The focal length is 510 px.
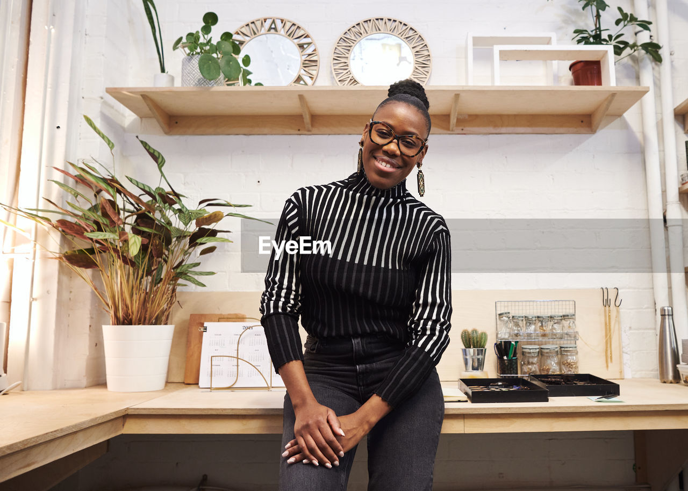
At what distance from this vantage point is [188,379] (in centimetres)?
204

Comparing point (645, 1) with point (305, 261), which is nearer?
point (305, 261)

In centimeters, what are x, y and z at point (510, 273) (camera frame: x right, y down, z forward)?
(71, 12, 219)

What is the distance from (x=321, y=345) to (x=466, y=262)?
1.10 meters

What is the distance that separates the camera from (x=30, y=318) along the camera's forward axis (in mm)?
1854

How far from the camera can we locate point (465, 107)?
216cm

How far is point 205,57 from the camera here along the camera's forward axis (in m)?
1.98

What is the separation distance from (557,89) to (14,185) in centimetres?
209

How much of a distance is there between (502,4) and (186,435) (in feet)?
7.75

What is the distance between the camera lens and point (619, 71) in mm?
2289

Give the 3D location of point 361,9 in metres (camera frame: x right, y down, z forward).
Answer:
(0.08, -1.07, 2.33)

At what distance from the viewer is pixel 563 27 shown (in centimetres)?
230

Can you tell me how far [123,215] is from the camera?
1979mm

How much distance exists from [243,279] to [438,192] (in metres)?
0.93

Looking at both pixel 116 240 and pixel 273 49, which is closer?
pixel 116 240

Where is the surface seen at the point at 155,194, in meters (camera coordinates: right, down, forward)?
(-0.71, -0.19, 1.92)

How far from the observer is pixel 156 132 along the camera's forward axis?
7.43 ft

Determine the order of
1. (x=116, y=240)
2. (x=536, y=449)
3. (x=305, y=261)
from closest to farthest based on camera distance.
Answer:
(x=305, y=261) < (x=116, y=240) < (x=536, y=449)

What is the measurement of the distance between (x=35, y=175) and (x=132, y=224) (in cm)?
37

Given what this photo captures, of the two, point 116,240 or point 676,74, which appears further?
point 676,74

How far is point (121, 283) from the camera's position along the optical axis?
1.84m

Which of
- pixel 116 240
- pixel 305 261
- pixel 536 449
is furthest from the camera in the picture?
pixel 536 449

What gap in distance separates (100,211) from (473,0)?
1845mm
